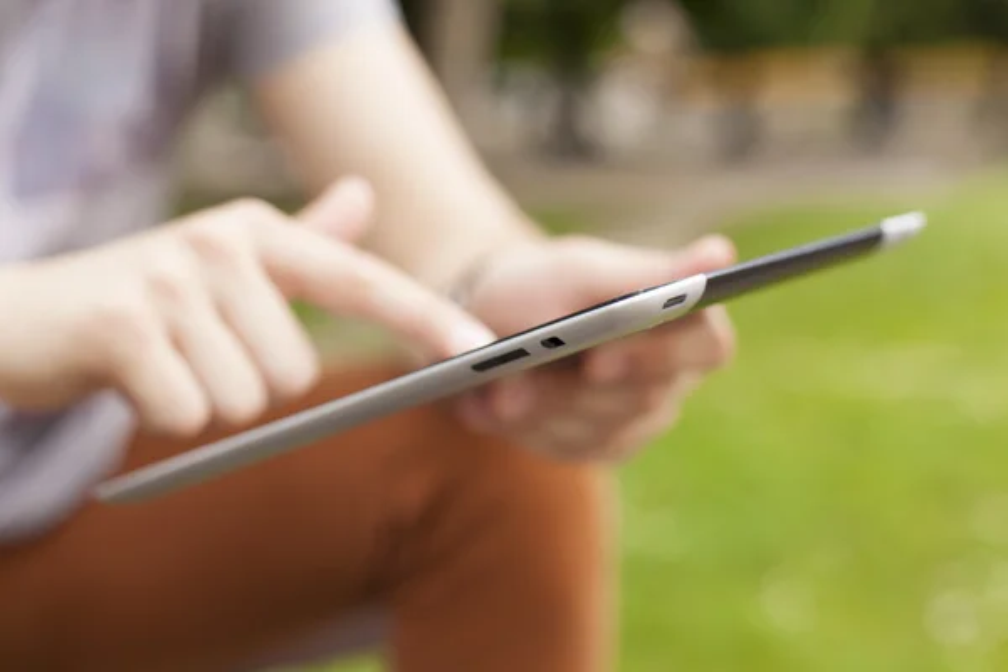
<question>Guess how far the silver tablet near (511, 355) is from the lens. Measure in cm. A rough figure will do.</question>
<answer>61</answer>
